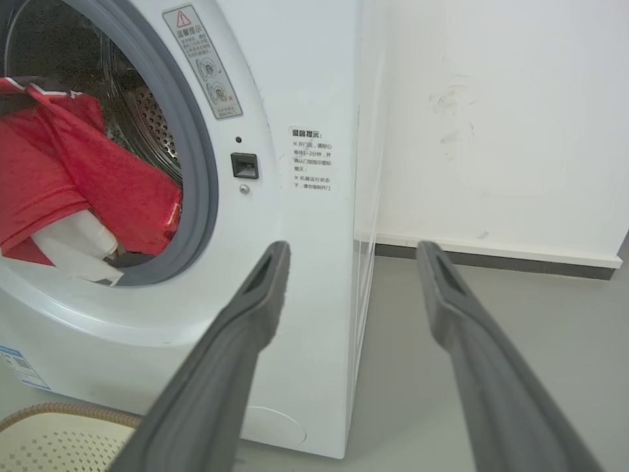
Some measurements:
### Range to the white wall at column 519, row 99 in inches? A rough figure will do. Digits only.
27

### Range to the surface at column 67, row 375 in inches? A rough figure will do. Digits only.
22

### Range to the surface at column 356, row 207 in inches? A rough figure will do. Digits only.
11

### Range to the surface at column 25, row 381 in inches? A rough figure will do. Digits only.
24

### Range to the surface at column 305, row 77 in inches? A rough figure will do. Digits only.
9

